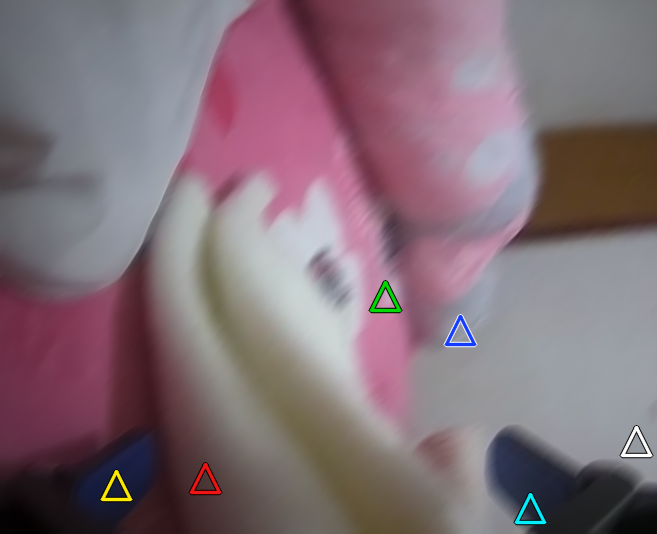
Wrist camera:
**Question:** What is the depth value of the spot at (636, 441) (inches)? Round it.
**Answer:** 58

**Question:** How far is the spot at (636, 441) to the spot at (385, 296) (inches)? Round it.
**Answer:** 50

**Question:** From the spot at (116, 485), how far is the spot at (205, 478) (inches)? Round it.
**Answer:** 2

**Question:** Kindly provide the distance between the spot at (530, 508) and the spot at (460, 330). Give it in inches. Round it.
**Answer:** 40

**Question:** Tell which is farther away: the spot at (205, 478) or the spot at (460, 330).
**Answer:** spot at (460, 330)

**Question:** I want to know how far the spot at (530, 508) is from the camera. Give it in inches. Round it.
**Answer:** 4

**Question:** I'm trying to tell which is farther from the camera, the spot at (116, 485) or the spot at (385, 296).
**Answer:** spot at (385, 296)

